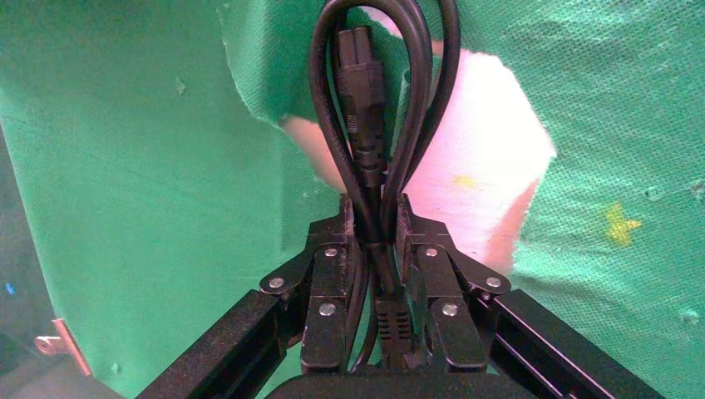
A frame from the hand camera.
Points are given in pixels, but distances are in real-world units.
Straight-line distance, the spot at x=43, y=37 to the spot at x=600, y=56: 307 millimetres.
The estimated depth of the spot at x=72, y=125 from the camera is 252 millimetres.
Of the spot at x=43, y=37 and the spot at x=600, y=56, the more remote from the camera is the spot at x=43, y=37.
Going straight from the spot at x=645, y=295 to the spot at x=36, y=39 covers 368 millimetres.
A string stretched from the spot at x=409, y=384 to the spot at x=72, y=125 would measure 291 millimetres.
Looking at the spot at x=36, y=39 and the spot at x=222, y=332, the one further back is the spot at x=36, y=39.
